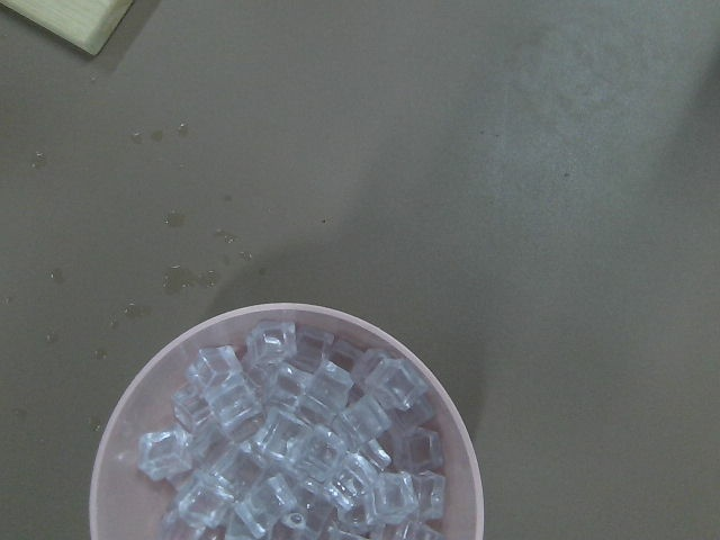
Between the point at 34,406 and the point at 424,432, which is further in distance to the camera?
the point at 34,406

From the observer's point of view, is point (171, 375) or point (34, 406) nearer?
point (171, 375)

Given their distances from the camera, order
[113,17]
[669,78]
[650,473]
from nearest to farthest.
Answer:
[650,473]
[669,78]
[113,17]

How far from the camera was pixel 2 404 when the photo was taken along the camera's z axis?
38.0 cm

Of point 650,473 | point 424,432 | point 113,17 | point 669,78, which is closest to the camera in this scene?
point 424,432

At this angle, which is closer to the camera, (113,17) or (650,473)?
(650,473)

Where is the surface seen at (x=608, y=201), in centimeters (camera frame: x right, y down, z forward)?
(17.0, -4.6, 35.8)

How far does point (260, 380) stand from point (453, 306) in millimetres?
140

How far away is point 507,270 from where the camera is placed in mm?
358

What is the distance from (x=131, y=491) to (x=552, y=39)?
0.41m

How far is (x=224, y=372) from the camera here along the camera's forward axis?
0.30m

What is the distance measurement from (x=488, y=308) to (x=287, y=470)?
0.17 m

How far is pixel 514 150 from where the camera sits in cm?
36.9

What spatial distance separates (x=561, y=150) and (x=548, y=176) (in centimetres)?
2.1

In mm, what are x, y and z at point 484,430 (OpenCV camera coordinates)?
(82, 108, 346)

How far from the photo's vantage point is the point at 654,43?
37.0cm

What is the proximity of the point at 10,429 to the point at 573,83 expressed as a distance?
0.48m

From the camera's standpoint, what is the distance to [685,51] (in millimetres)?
367

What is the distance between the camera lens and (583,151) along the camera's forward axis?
364 mm

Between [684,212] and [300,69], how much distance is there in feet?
0.95

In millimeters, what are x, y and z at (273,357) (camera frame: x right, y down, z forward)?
(-51, 52, 305)

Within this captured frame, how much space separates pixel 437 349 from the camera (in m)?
0.36

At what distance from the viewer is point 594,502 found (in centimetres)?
33.3
